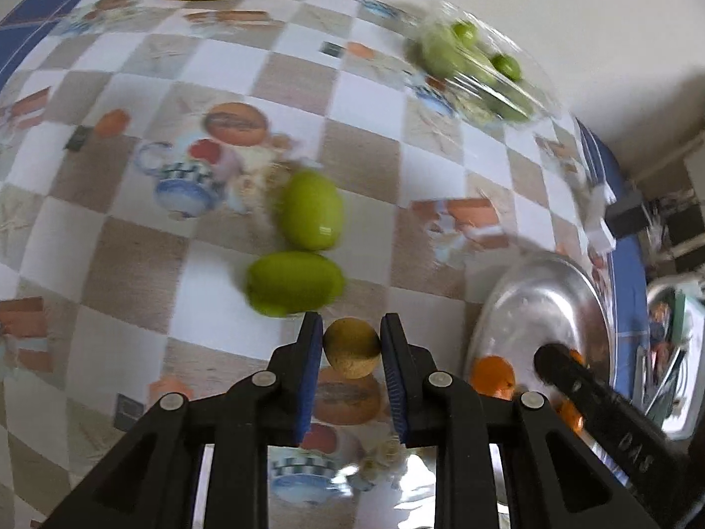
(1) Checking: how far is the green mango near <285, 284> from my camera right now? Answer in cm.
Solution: about 15.4 cm
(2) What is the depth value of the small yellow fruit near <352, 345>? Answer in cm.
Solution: about 11.8 cm
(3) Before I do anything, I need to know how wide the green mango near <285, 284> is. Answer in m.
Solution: about 0.033 m
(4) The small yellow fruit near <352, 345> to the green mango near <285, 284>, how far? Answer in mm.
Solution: about 53 mm
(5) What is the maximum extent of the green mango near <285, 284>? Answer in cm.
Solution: about 5.4 cm
